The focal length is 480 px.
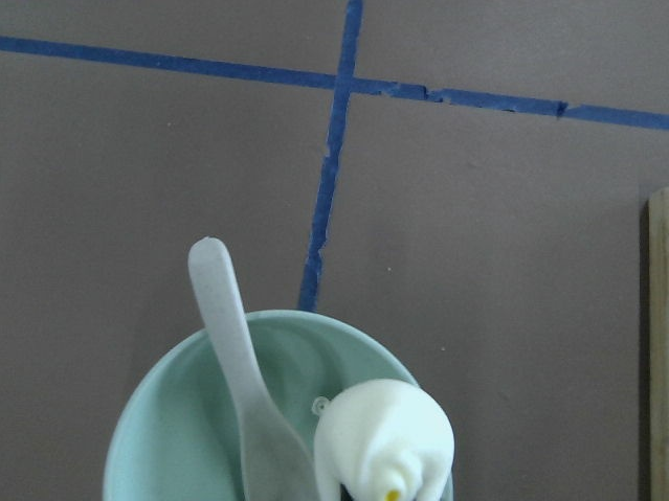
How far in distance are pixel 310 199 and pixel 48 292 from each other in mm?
155

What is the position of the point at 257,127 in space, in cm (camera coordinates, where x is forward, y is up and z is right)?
(28.5, 7.3, -4.6)

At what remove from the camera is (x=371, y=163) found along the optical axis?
278 mm

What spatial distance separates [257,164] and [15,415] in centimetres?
18.7

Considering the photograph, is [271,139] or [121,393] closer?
[121,393]

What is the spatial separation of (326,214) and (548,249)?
0.402 ft

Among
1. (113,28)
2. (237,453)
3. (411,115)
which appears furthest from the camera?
(113,28)

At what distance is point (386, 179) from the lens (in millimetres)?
275

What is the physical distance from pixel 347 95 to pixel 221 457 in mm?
209

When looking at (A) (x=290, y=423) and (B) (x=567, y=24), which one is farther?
(B) (x=567, y=24)

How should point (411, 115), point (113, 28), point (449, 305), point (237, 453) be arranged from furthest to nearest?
1. point (113, 28)
2. point (411, 115)
3. point (449, 305)
4. point (237, 453)

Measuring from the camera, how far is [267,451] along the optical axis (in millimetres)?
234

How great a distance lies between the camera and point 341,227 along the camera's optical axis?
0.271 metres

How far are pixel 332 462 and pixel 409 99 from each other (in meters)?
0.207

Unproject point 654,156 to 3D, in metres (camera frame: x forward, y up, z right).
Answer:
(0.271, 0.053, 0.180)

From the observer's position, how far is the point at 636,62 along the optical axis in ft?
0.931

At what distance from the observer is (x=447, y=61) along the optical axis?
289 mm

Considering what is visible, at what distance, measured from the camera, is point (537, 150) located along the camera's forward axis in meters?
0.275

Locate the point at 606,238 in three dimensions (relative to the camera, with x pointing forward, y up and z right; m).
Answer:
(0.262, 0.006, 0.148)

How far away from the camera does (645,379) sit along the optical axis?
24.6 centimetres

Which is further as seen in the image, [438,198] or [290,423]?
[438,198]

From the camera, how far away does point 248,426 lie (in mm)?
235

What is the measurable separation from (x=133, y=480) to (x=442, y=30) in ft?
0.951
